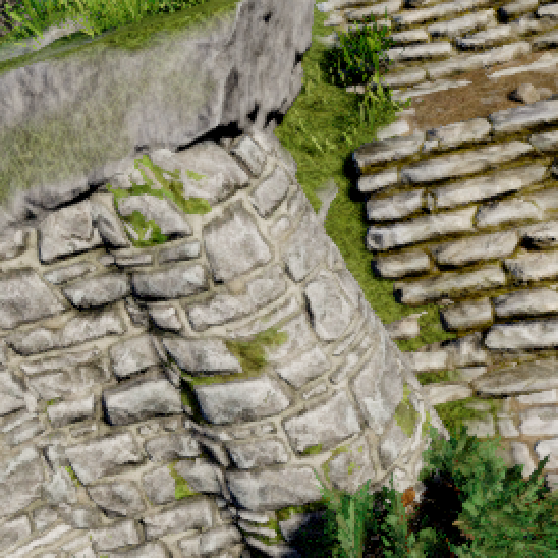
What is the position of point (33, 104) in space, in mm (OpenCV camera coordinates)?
(-1793, -1289, 4654)

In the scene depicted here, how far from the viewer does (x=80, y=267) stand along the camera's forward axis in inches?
182

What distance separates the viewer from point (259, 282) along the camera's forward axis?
178 inches

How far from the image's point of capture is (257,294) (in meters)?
4.54

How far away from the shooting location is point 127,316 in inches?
190

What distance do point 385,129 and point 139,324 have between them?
188 inches

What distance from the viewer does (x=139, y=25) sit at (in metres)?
4.97

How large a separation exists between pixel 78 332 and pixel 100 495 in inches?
55.7

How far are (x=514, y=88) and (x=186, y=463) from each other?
20.1ft

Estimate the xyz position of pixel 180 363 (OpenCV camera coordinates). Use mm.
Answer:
(-706, 576, 4741)

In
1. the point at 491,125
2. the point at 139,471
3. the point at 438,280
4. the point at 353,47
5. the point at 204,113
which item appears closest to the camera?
the point at 204,113

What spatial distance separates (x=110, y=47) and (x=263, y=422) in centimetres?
290

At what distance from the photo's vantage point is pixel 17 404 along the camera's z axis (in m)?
5.04

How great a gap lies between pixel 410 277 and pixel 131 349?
3.48 m

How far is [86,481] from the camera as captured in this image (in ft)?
17.3

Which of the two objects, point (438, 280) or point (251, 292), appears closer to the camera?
point (251, 292)

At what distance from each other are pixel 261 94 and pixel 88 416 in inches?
111

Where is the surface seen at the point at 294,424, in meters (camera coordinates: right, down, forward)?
(0.11, 1.01, 4.79)

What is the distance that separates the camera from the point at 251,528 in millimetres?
5242

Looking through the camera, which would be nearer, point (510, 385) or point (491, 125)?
point (510, 385)

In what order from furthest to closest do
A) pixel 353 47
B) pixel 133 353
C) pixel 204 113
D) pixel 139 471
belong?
1. pixel 353 47
2. pixel 139 471
3. pixel 133 353
4. pixel 204 113

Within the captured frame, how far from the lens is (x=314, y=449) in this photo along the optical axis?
16.0ft

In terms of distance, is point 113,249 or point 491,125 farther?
point 491,125
